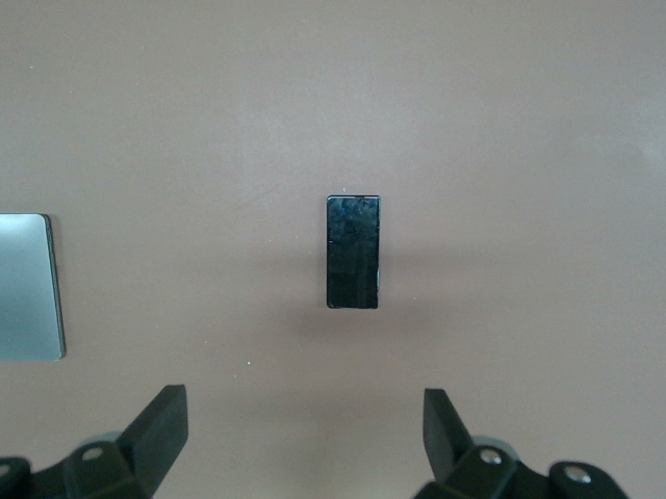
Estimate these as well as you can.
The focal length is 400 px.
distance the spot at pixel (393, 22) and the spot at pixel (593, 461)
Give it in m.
0.699 m
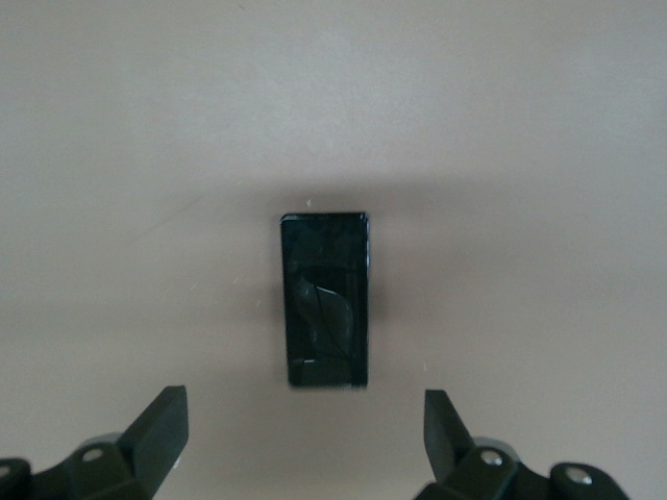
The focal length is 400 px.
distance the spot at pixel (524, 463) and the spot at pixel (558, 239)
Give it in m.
0.226 m
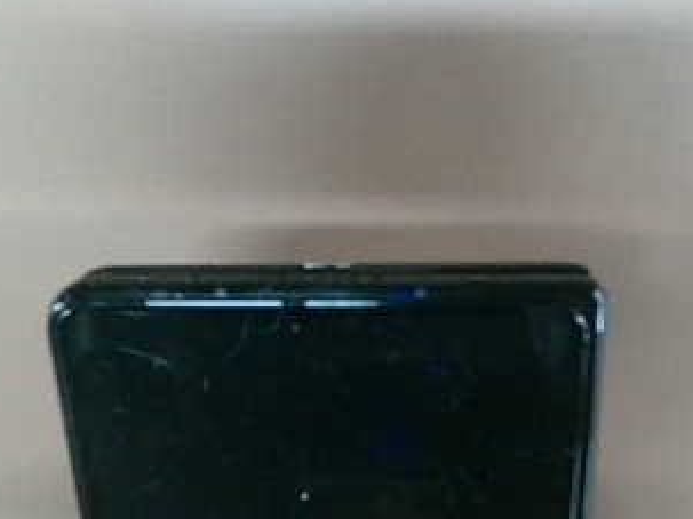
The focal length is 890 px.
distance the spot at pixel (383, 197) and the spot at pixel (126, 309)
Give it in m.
0.069 m
